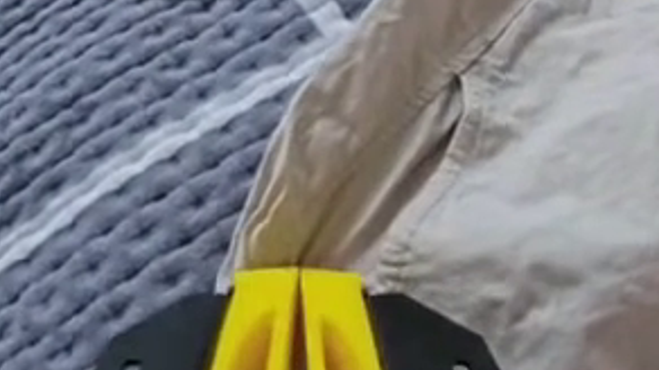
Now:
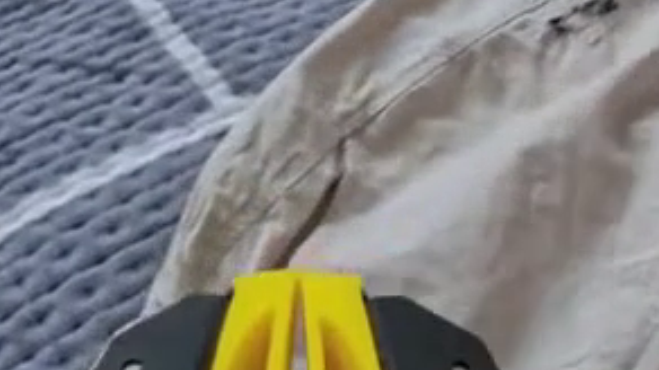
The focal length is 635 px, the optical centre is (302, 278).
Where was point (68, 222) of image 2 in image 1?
[148, 193]
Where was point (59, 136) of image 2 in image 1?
[137, 84]
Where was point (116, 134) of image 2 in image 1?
[203, 77]
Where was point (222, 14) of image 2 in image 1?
out of view
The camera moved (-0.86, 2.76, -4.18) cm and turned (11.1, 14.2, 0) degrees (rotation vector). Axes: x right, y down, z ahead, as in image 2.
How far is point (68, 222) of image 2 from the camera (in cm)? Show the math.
Match in image 1: (148, 193)
Lens distortion: too large to triangulate
Estimated depth: about 21.0 cm
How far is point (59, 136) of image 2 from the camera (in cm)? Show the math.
Match in image 1: (137, 84)
Lens distortion: too large to triangulate
Estimated depth: about 22.6 cm
